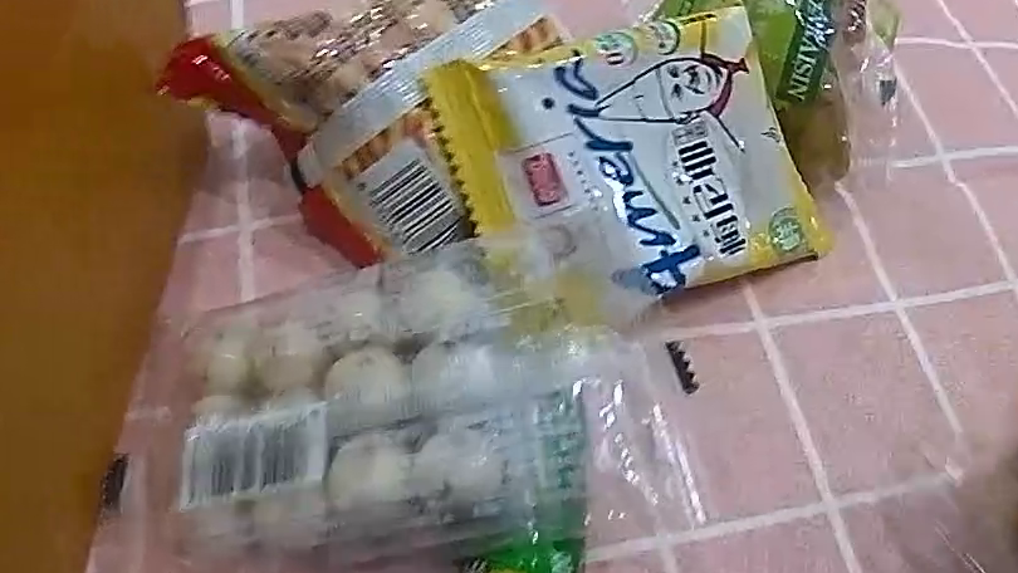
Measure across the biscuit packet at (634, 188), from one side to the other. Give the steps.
Physical size ≈ 5.6 cm
Edges: (597, 37), (660, 294)
Apparent size = √((660 − 597)² + (294 − 37)²) = 265 px
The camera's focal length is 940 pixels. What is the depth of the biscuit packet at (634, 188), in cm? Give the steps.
Depth = focal length × physical size / apparent size = 940 × 5.6 / 265 = 19.9 cm
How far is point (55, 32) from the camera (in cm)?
13.5
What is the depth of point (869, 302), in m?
0.217
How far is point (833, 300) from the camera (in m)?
0.216
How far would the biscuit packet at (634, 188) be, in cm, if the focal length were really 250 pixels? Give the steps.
Depth = focal length × physical size / apparent size = 250 × 5.6 / 265 = 5.3 cm
